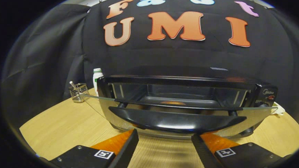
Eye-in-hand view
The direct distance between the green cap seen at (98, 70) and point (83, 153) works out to 47 centimetres.
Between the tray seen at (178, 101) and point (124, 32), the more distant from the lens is point (124, 32).
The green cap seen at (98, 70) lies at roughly 48 centimetres from the camera.
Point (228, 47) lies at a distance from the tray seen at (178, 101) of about 60 centimetres.
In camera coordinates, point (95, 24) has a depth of 83 centimetres.
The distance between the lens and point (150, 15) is 68 centimetres.
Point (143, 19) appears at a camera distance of 71 centimetres.
